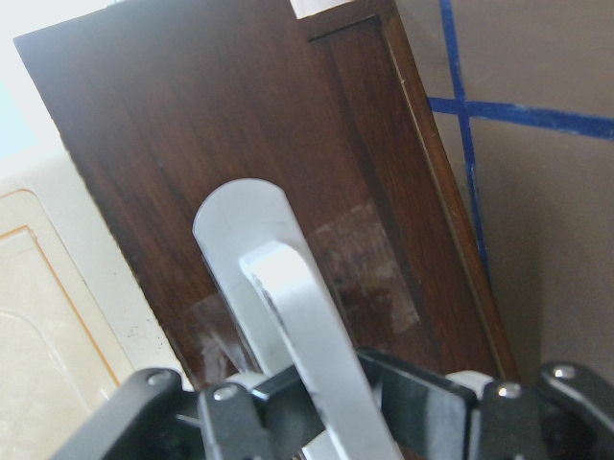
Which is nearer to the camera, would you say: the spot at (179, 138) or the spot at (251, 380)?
spot at (251, 380)
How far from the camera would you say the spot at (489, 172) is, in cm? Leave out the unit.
26.1
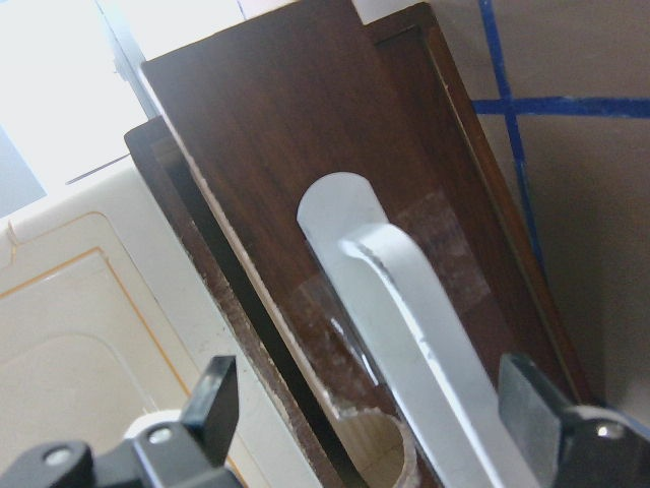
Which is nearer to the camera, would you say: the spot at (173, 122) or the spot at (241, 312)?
spot at (173, 122)
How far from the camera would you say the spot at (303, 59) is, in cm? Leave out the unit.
20.1
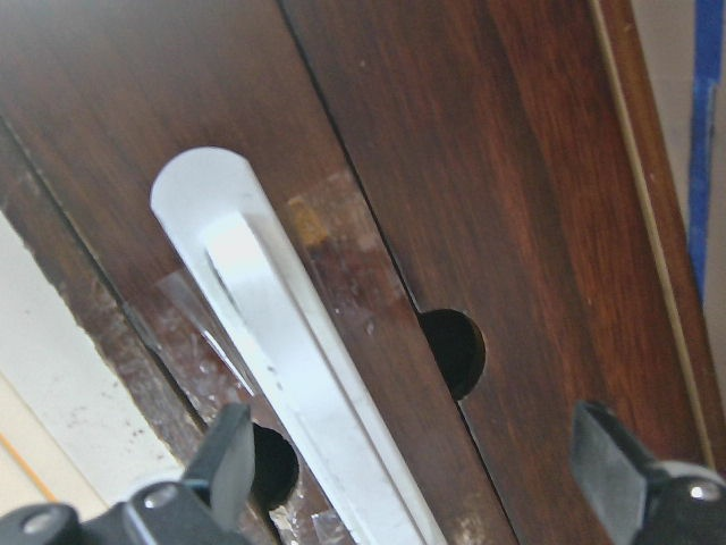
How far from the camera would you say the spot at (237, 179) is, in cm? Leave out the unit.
15.2
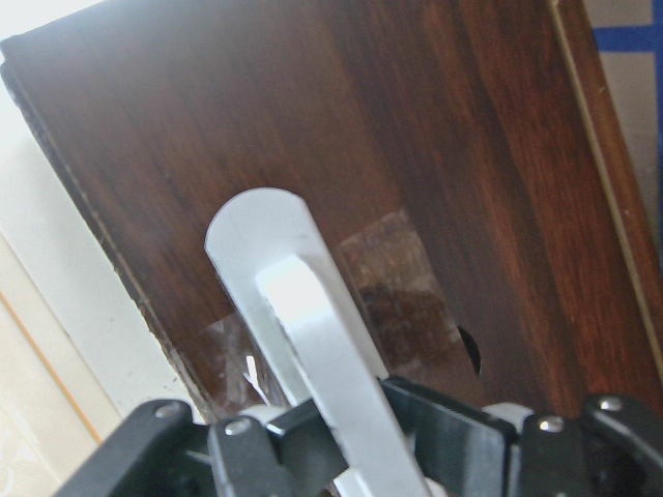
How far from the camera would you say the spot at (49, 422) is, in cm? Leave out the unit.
18.5
